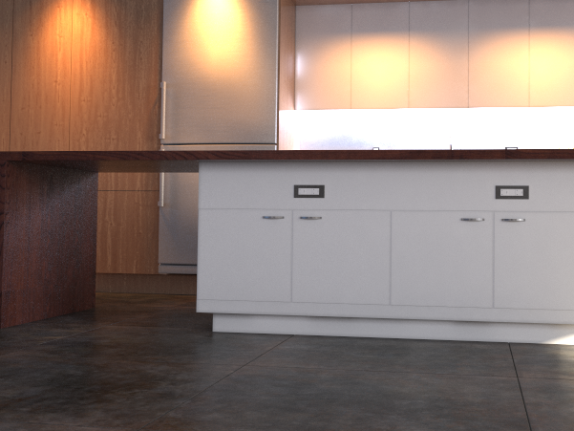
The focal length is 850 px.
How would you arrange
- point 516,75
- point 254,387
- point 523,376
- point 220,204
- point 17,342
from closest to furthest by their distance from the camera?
1. point 254,387
2. point 523,376
3. point 17,342
4. point 220,204
5. point 516,75

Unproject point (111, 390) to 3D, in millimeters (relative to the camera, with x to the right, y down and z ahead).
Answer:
(-612, 610, 3013)

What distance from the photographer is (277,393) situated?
2971 mm

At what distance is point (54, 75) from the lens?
7054mm

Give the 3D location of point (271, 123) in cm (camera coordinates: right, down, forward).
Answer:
(-12, -72, 660)

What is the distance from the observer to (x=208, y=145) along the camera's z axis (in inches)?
263

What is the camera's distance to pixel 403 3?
6.96 meters

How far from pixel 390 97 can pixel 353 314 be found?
3059 millimetres

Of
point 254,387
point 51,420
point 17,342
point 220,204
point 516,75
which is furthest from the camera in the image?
point 516,75

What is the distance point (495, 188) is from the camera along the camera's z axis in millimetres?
4206

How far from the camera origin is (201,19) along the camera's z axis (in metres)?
6.71

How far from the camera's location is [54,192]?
5.21 metres

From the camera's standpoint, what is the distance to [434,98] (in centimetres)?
690

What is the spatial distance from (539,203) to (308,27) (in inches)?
139

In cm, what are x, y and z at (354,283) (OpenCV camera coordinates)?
(35, 35, 436)

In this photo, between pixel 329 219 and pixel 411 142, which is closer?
pixel 329 219

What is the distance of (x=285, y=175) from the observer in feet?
14.6

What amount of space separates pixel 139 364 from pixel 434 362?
1237 millimetres

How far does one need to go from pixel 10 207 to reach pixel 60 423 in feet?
8.07

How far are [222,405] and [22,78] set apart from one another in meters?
5.10

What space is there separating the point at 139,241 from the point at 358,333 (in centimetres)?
294

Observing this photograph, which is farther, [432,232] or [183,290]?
[183,290]
